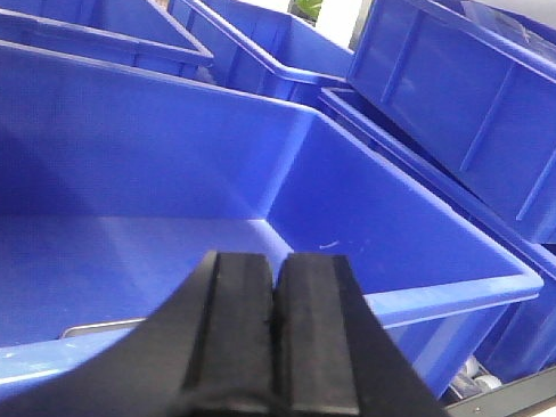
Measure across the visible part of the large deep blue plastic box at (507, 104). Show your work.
Physical span ≈ 16.6 cm
Edges: (462, 182), (537, 55)
Span in the image = √((537 - 462)² + (182 - 55)²) = 147 px
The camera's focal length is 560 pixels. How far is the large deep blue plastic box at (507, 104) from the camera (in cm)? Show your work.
Depth = focal length × physical span / span in the image = 560 × 16.6 / 147 = 63.2 cm
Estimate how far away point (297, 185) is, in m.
0.70
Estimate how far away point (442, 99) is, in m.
0.72
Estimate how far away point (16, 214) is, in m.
0.55
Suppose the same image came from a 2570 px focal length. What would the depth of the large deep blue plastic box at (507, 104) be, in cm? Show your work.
Depth = focal length × physical span / span in the image = 2570 × 16.6 / 147 = 290.2 cm
